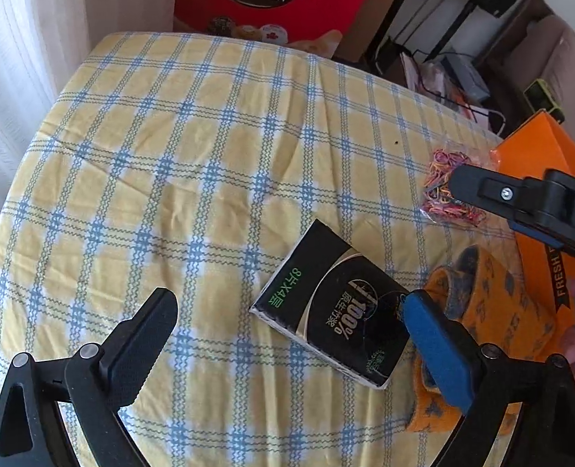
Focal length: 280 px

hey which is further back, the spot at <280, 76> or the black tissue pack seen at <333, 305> the spot at <280, 76>
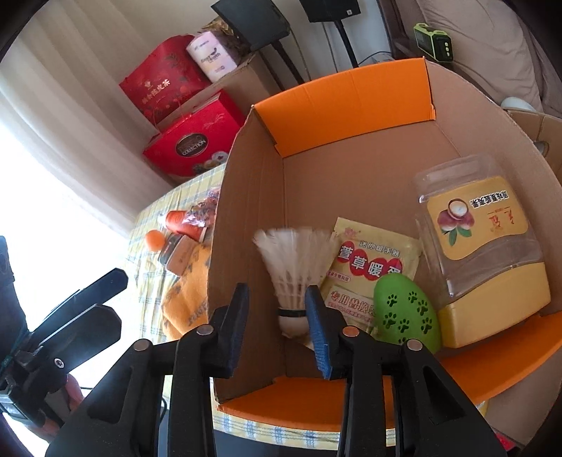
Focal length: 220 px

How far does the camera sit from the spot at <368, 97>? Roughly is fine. approx. 0.21 m
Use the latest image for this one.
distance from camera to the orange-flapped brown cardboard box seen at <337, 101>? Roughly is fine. approx. 0.22 m
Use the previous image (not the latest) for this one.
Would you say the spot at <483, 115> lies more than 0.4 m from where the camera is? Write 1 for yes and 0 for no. 1
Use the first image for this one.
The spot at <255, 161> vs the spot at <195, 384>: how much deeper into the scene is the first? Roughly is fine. approx. 0.05 m
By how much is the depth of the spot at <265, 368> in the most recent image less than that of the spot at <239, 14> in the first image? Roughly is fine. 0.21 m
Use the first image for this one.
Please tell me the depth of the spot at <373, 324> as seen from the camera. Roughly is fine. approx. 0.12 m
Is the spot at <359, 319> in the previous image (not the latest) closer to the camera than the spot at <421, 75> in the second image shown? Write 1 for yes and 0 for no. 1
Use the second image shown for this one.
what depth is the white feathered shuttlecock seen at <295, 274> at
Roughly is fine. approx. 0.16 m
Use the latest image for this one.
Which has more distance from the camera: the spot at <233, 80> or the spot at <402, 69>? the spot at <233, 80>
